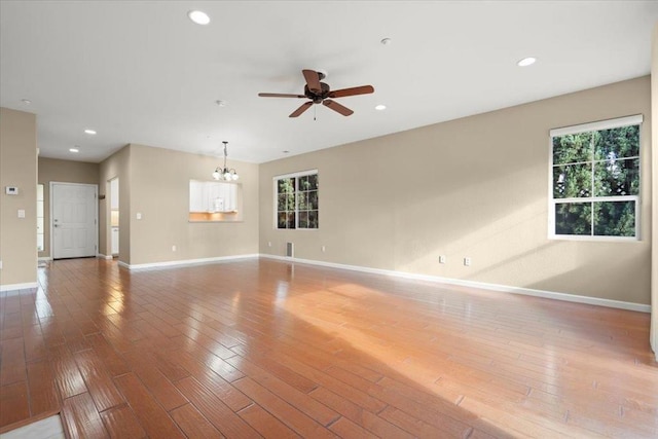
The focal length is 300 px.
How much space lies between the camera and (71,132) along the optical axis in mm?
5613

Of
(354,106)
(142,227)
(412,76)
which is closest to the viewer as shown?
(412,76)

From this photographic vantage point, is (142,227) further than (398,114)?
Yes

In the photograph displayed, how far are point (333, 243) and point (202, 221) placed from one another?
11.4 ft

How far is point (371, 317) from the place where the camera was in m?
3.31

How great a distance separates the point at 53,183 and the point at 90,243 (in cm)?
185

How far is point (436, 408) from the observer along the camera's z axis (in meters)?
1.70

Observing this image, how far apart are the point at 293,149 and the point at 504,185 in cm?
454

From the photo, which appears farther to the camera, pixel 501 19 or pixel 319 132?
pixel 319 132

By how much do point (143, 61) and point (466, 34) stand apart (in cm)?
327

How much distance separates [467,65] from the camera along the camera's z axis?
3.25 meters

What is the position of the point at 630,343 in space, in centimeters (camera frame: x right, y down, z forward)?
(265, 109, 260)

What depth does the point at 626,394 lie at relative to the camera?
6.05ft

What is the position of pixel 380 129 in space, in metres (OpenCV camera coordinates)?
(0.97, -1.68, 5.51)

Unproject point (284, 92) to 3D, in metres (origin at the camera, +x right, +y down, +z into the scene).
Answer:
(-0.59, -1.67, 3.89)

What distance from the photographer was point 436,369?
7.05 feet

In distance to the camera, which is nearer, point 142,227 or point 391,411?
point 391,411

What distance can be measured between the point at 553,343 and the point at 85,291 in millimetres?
5931

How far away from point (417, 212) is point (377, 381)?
3.80 meters

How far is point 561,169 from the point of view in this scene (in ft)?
13.3

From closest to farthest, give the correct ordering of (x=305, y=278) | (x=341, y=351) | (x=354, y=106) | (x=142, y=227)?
(x=341, y=351), (x=354, y=106), (x=305, y=278), (x=142, y=227)

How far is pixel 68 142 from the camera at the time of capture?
6344 millimetres

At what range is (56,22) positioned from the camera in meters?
2.53
